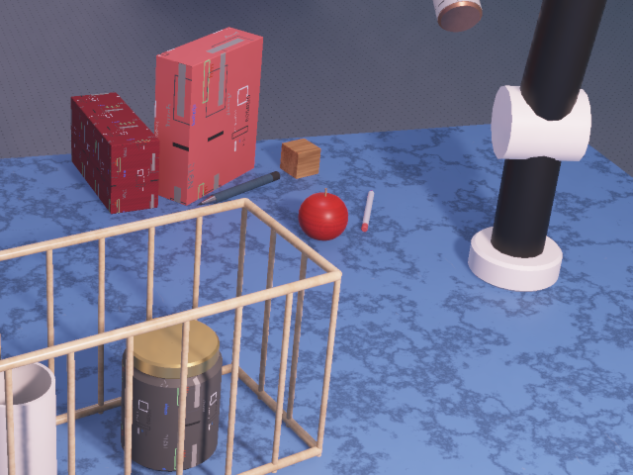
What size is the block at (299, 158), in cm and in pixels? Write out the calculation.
Real size ≈ 5.1 cm
Edges: (281, 157), (319, 160)
Size in the image = √((319 − 281)² + (160 − 157)²) = 38 px
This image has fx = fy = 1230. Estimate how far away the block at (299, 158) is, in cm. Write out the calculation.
Distance from the camera = focal length × real size / size in the image = 1230 × 5.1 / 38 = 165.1 cm
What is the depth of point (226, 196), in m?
1.58
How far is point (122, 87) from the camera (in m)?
3.79
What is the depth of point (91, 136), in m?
1.55
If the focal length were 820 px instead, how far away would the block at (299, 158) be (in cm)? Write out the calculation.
Distance from the camera = focal length × real size / size in the image = 820 × 5.1 / 38 = 110.1 cm
